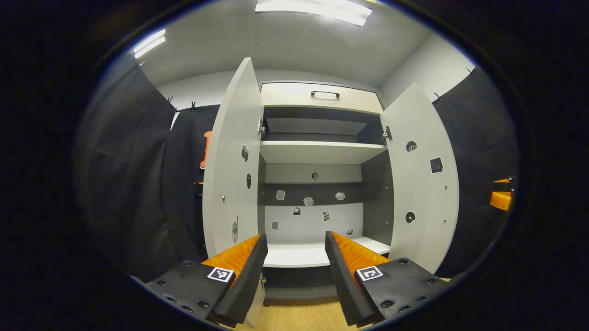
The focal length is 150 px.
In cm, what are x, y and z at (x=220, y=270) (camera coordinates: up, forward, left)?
(-7.2, 6.1, 4.5)

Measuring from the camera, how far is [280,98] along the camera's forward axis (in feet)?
1.41

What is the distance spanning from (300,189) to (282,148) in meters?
0.25

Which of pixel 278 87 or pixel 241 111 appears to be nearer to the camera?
pixel 241 111

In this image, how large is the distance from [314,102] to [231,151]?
1.122ft

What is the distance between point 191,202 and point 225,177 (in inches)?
28.15

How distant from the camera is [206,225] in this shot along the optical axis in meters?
0.14

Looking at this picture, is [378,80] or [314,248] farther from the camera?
[378,80]

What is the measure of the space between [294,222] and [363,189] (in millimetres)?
350

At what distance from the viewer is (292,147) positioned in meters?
0.44

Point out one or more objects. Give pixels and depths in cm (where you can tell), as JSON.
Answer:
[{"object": "black handle", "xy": [325, 93], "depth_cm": 43.4}, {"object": "white shoe cabinet", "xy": [317, 151]}]

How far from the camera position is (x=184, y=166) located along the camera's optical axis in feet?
2.31

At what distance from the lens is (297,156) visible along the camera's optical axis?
53.3 centimetres

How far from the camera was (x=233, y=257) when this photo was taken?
0.292 ft

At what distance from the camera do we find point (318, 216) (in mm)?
604

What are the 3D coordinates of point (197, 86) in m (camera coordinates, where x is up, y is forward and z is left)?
(1.070, 1.178, 1.123)

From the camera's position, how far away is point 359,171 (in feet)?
2.04

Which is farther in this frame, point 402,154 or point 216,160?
point 402,154
